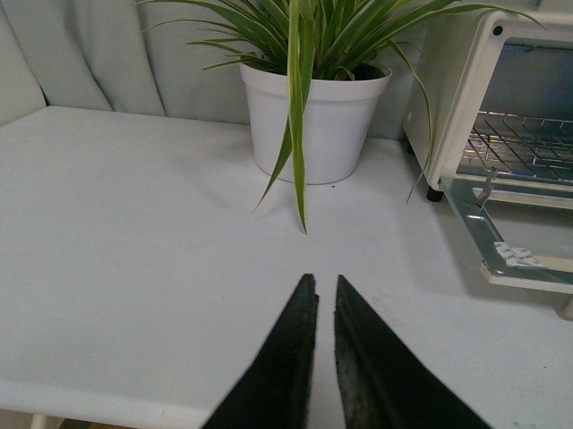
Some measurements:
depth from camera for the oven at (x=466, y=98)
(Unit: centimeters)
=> 34.5
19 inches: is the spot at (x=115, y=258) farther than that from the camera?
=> nope
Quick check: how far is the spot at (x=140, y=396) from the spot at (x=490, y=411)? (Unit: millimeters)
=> 219
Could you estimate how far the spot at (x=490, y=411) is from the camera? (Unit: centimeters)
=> 22.3
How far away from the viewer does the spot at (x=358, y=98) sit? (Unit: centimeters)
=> 38.2
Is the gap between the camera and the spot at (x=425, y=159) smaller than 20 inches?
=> yep
